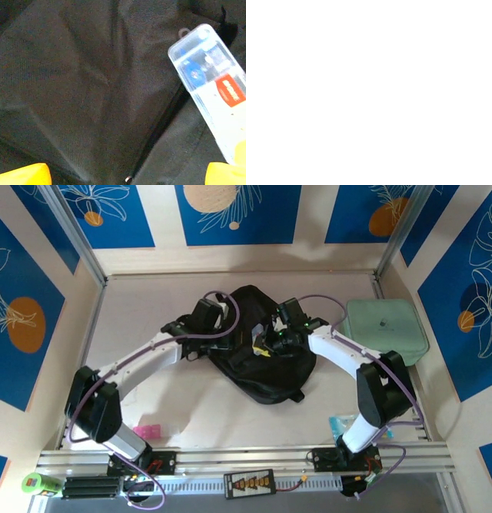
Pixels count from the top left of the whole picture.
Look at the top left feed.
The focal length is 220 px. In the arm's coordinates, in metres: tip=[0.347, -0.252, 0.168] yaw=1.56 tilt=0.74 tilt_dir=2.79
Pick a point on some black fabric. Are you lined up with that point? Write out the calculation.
Black fabric: at (75, 72)
Where the gripper would land if lowered vertically: (99, 160)
Error right in the picture ≈ -0.022 m
Error up in the picture ≈ 0.065 m
Picture right, in the arm's axes = (cos(yaw), sin(yaw)) = (cos(1.56), sin(1.56)) = (0.011, 1.000)
Picture up, in the arm's axes = (-sin(yaw), cos(yaw)) = (-1.000, 0.011)
Move = error right · picture right + error up · picture up = -0.022 · (0.011, 1.000) + 0.065 · (-1.000, 0.011) = (-0.065, -0.021) m
Target = tip + move = (0.347, -0.252) + (-0.065, -0.021) = (0.282, -0.273) m
Distance to move = √((-0.065)² + (-0.021)²) = 0.068 m
Lined up (within 0.02 m)? 0.068 ≥ 0.02, so no
